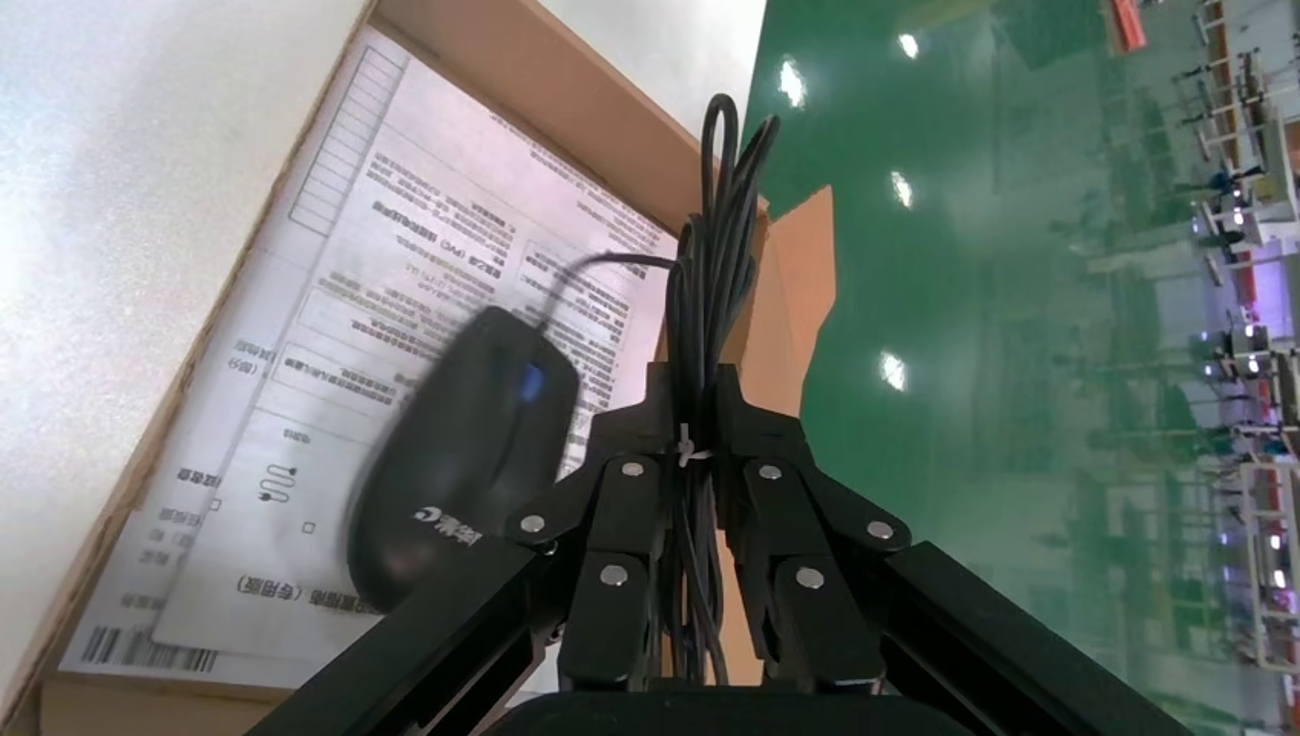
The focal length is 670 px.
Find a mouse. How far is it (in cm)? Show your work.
Pixel: (466, 456)
Edges: (365, 601), (551, 344)
Apparent size = sqrt((551 - 365)^2 + (601 - 344)^2) = 317 px
True size ≈ 10.9 cm
Depth = focal length * true size / apparent size = 670 * 10.9 / 317 = 23.0 cm
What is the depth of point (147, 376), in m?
0.186
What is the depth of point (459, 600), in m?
0.087
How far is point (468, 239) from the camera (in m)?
0.250
